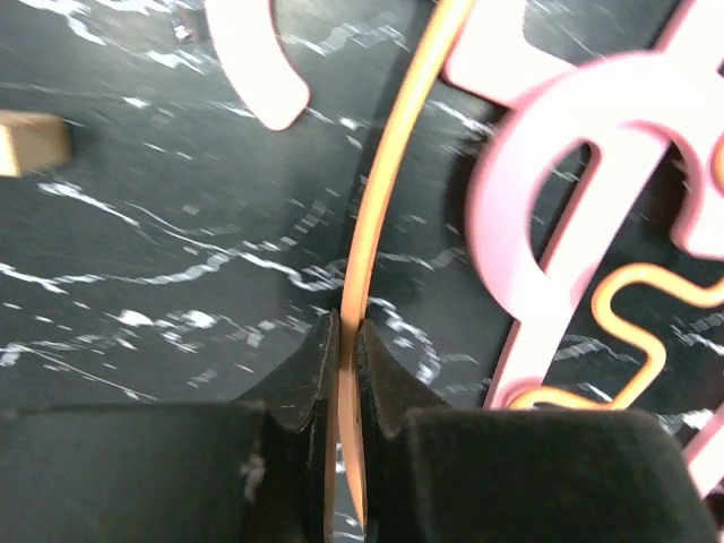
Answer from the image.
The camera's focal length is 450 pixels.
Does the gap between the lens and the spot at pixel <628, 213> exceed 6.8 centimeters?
yes
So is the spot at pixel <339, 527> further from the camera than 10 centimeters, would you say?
yes
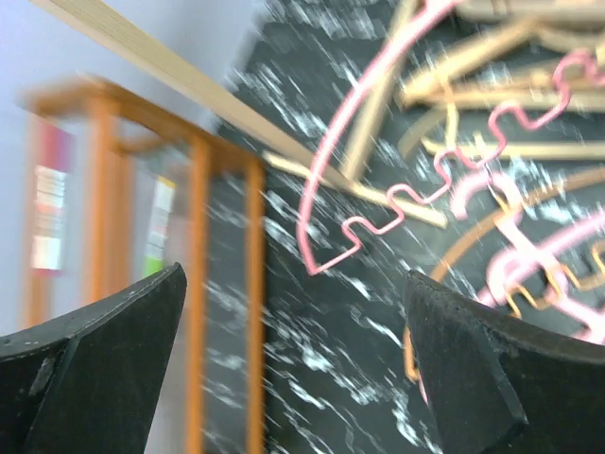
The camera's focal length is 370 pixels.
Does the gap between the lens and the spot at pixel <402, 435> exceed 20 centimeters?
yes
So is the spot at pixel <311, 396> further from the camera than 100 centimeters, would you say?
no
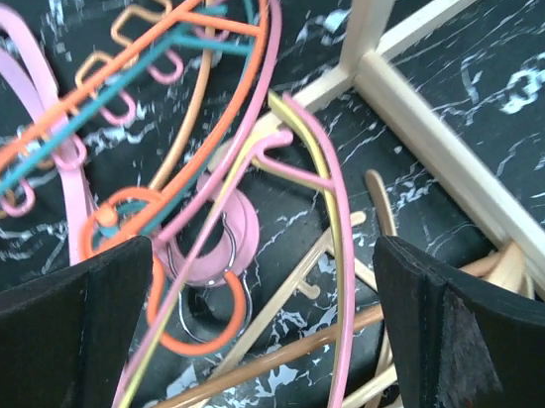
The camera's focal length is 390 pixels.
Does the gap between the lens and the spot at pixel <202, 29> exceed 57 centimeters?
no
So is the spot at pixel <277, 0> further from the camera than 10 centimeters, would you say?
yes
